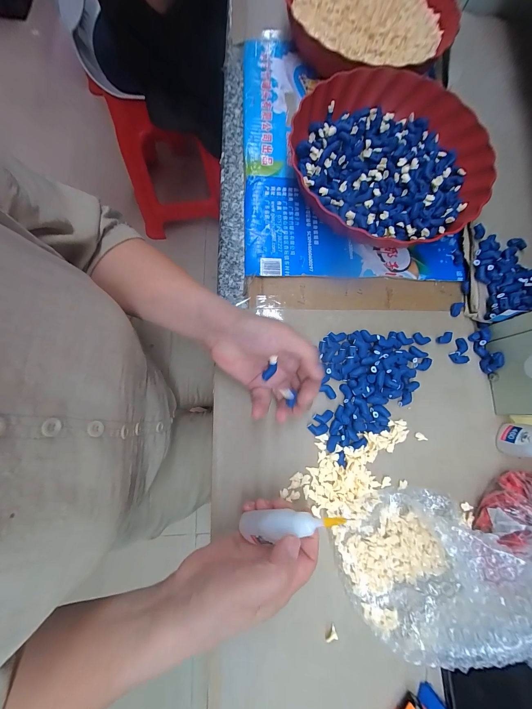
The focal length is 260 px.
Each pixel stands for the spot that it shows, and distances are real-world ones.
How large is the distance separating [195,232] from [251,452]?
1.150 meters

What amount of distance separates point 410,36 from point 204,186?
1.061 metres

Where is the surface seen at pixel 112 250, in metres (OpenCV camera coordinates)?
(-0.152, -0.102, 0.262)

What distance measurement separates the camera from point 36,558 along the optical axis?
0.159 m

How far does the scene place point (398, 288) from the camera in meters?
0.332

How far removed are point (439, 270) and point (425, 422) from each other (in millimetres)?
195

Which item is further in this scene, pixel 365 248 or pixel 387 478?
pixel 365 248

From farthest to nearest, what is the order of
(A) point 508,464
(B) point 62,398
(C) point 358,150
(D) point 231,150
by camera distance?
1. (D) point 231,150
2. (C) point 358,150
3. (A) point 508,464
4. (B) point 62,398

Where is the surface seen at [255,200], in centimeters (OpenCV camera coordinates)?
(-1.3, -19.9, 34.3)

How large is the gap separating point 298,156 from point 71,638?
1.683 feet

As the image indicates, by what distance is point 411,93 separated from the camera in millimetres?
359

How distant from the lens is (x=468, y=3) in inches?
16.78

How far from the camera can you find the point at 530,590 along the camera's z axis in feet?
0.643

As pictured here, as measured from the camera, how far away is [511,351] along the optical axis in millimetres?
296

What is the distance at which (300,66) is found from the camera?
40.9 cm

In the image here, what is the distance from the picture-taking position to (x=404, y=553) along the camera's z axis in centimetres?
26.2

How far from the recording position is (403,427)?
295 mm

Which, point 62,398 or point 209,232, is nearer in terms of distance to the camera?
point 62,398

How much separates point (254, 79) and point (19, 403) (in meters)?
0.524

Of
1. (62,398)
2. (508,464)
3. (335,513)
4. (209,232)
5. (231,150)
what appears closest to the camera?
(62,398)

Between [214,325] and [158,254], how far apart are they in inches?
4.36

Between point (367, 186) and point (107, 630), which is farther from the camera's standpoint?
point (367, 186)

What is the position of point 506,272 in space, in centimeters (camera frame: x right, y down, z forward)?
(28.2, -9.7, 31.0)
